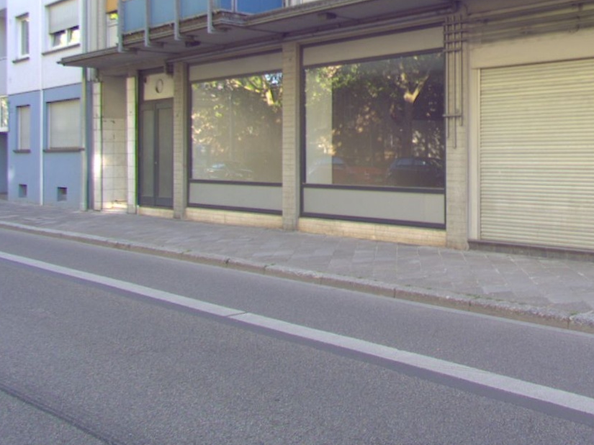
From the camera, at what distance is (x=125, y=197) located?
2010 centimetres

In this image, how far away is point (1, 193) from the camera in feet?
89.6

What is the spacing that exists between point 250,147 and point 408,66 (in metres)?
5.94

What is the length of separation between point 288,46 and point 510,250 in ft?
19.4

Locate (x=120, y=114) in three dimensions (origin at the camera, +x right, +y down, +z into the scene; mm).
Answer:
(-4510, -2798, 19821)

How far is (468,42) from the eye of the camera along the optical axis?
9.95m

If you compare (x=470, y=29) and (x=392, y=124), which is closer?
(x=470, y=29)

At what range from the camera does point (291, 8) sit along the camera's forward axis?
13.1 metres

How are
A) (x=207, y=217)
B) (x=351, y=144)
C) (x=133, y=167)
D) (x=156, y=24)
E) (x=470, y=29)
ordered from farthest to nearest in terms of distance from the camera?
(x=351, y=144) → (x=133, y=167) → (x=207, y=217) → (x=156, y=24) → (x=470, y=29)

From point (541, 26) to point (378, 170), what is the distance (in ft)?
36.9

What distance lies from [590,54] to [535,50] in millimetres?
849

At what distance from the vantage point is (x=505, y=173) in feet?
31.8

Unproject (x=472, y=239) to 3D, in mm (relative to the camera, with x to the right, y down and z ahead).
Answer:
(2538, 262, 10225)

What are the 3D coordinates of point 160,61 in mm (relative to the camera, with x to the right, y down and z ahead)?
(-3044, -3597, 17005)

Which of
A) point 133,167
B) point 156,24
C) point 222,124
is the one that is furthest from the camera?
point 133,167

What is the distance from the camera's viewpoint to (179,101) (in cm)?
1638

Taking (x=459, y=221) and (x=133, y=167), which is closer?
(x=459, y=221)

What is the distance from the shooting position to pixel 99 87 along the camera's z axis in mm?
19493

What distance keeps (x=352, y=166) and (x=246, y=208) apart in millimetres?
5442

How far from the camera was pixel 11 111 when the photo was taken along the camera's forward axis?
2462 cm

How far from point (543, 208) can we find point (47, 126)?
17.2 m

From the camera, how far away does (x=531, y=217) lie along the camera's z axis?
31.0 feet
